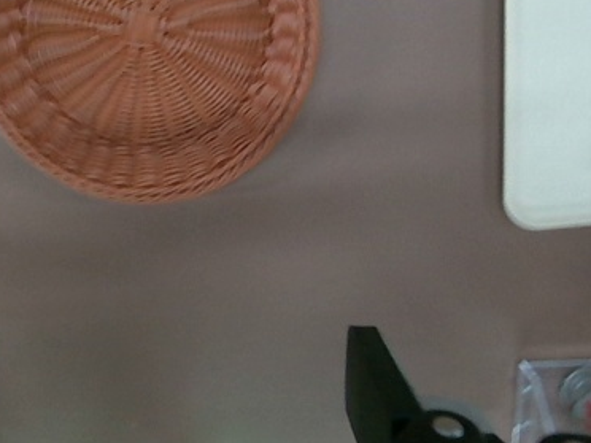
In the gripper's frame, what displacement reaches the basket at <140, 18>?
left by 51 mm; up by 92 mm; forward by 399 mm

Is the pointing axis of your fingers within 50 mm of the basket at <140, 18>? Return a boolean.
false

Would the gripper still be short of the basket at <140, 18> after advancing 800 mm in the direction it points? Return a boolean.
false

